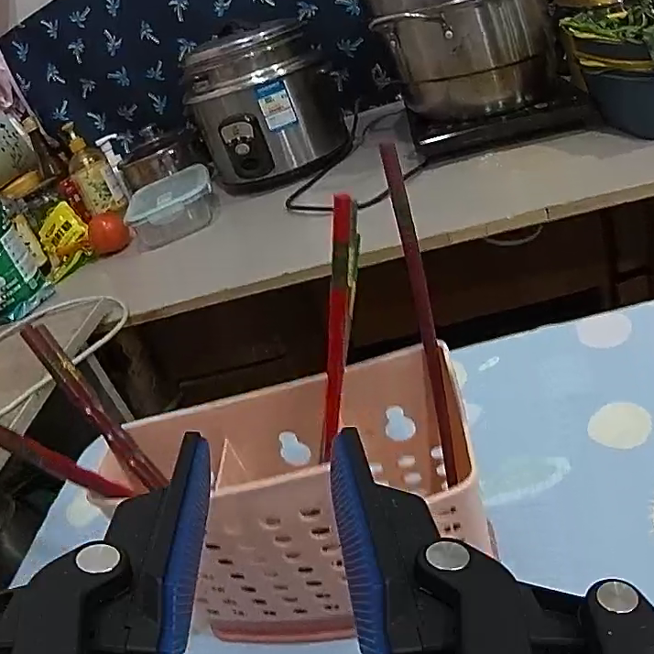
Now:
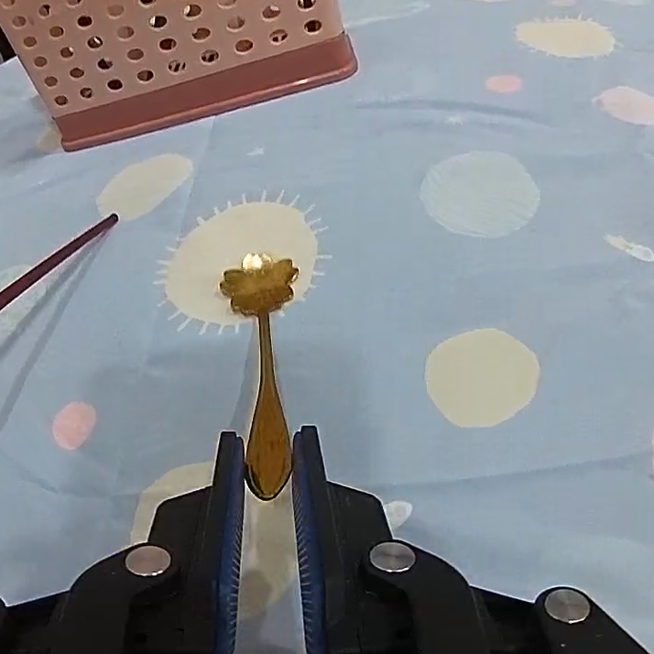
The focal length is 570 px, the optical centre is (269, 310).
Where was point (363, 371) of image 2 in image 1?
out of view
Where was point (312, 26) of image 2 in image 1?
hidden
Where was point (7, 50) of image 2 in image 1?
[113, 370]
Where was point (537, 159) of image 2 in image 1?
out of view
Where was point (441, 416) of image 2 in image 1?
out of view
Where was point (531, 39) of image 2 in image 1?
out of view
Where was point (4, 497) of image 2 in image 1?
out of view
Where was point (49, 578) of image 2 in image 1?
out of view
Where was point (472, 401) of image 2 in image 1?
out of view
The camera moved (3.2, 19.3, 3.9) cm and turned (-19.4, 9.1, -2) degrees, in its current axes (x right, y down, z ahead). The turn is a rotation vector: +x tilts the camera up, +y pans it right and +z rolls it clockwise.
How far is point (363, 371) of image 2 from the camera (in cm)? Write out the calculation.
In image 1: out of view, so can't triangulate
Depth ≈ 17.7 cm
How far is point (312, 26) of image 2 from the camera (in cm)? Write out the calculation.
In image 1: hidden, so can't triangulate
Depth ≈ 27.8 cm
